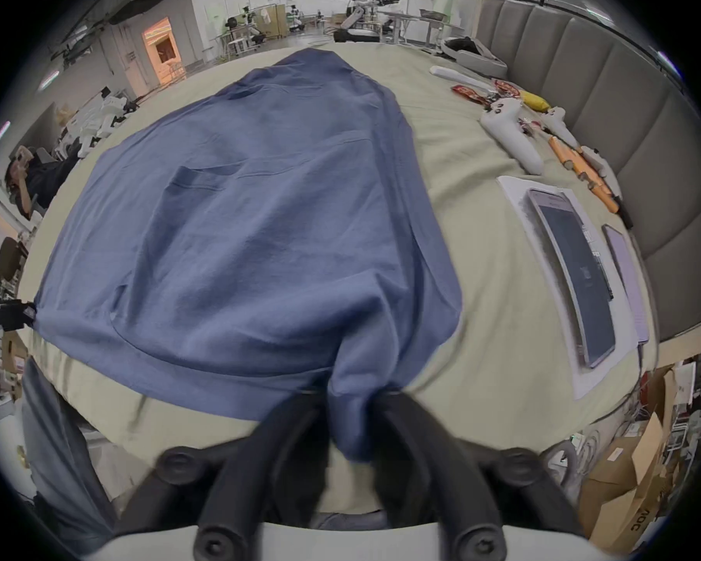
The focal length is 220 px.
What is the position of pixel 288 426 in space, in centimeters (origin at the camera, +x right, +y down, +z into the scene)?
(-2.2, 5.1, 6.5)

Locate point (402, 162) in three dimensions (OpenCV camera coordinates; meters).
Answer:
(0.044, -0.099, 0.165)

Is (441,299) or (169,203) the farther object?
(169,203)

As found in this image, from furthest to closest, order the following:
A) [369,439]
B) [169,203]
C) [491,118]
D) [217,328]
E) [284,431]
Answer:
1. [491,118]
2. [169,203]
3. [217,328]
4. [369,439]
5. [284,431]

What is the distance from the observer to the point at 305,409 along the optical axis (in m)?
0.08

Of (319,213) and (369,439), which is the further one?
(319,213)

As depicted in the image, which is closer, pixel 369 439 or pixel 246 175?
pixel 369 439

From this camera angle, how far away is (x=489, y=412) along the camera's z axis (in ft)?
0.31

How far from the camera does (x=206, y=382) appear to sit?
101 millimetres

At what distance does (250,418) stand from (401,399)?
0.266ft

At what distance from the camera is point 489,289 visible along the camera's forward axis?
123mm

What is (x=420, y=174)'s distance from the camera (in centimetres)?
16.0

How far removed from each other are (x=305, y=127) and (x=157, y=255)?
0.18 m

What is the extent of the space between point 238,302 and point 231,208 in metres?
0.08

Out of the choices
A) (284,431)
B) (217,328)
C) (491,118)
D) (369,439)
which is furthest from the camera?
(491,118)

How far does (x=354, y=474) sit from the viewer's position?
8.4 centimetres

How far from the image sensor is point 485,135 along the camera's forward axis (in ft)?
0.67

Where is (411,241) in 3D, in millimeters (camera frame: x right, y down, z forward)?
(39, -25, 137)

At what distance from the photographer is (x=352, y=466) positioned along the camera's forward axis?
86mm

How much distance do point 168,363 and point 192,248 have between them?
0.08m

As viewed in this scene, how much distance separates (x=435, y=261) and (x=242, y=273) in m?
0.12

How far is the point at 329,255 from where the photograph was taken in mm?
132

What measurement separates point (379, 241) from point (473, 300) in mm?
68
